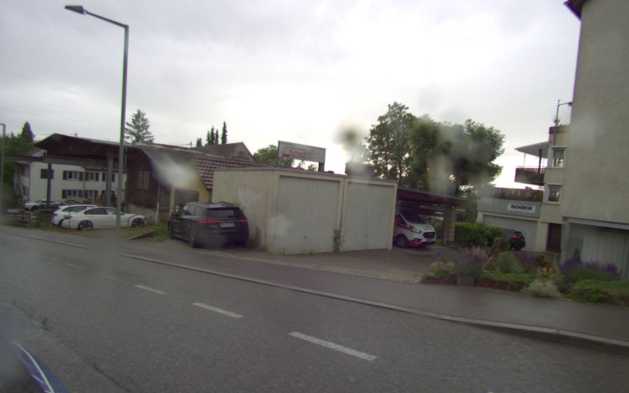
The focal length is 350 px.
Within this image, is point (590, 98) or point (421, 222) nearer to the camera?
point (590, 98)

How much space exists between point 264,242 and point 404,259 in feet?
18.4

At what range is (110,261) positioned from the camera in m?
9.32

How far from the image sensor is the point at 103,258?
9.74 m

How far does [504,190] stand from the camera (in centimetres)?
2829

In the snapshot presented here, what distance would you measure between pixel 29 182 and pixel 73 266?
50.6m

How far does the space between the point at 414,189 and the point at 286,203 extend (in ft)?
22.8

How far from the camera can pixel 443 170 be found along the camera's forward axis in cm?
1921

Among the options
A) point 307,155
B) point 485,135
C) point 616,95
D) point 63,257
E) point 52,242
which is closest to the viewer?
point 616,95

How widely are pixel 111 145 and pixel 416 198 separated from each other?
74.1ft

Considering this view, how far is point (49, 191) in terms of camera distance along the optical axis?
136 feet

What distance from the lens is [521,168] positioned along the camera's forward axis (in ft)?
89.4

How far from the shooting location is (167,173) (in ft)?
72.6

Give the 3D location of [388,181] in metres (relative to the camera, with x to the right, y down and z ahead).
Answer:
(3.11, -0.61, 14.51)

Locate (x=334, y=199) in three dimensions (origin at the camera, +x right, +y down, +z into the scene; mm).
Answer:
(758, 110, 12946)

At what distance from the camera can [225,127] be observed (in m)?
58.0

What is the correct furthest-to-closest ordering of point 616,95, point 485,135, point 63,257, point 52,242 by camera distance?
point 485,135, point 52,242, point 63,257, point 616,95

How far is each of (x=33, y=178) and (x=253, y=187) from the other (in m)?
49.1

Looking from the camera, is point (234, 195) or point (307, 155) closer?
point (307, 155)

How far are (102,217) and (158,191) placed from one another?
3453 millimetres

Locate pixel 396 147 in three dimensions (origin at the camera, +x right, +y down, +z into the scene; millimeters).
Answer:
(9108, -5213, 38365)

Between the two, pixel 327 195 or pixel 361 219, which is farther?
pixel 361 219

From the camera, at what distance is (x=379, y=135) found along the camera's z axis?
40.4m
